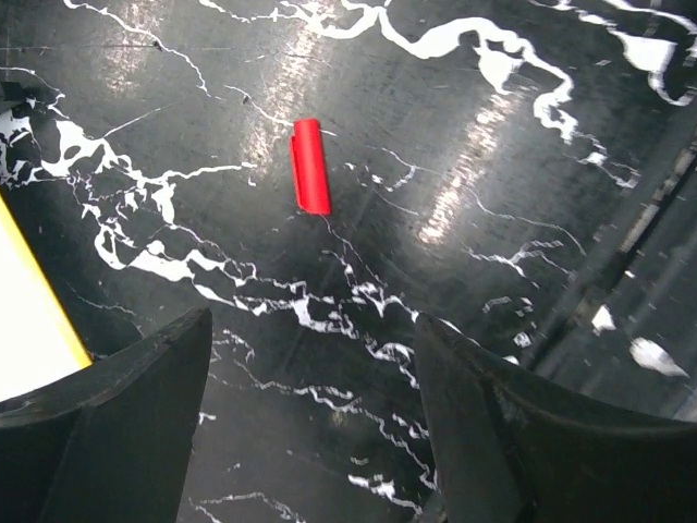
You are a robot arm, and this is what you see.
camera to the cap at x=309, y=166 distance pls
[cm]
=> 20.8 centimeters.
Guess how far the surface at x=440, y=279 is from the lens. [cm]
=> 22.9 centimeters.
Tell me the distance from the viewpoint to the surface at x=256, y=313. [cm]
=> 23.3 centimeters.
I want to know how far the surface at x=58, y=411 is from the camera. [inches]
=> 2.6 inches.
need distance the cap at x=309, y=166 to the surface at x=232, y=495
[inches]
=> 7.4 inches.
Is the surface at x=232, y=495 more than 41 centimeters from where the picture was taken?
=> No.
